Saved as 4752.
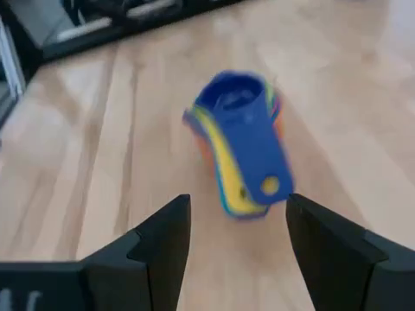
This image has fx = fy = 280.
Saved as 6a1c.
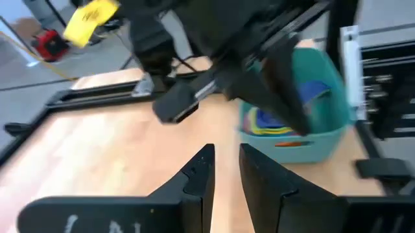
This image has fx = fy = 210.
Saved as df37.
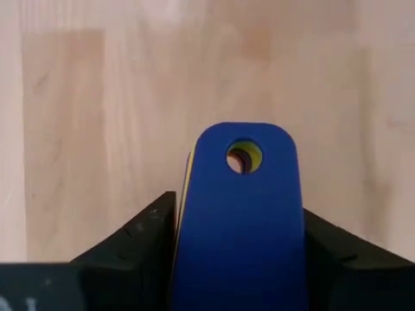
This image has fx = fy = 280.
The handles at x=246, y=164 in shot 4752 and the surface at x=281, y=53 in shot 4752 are 25.8 cm apart.
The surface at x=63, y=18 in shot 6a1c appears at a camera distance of 369.5 cm.
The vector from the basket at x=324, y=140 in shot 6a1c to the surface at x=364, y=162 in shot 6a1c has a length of 8.4 cm.
